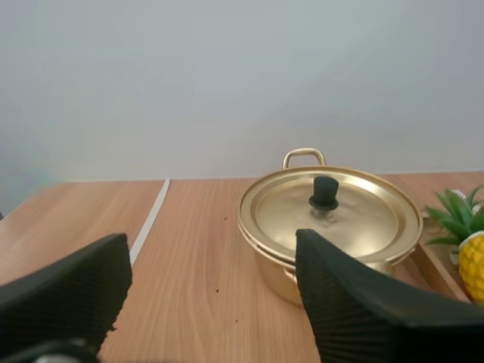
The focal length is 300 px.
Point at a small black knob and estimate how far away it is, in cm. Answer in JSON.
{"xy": [324, 192], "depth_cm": 27.3}
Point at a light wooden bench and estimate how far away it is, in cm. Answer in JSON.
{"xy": [197, 265], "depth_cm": 32.5}
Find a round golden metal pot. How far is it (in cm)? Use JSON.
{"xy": [274, 275], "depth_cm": 26.3}
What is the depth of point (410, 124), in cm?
45.5
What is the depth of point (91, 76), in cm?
42.1
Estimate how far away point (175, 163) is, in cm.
49.2
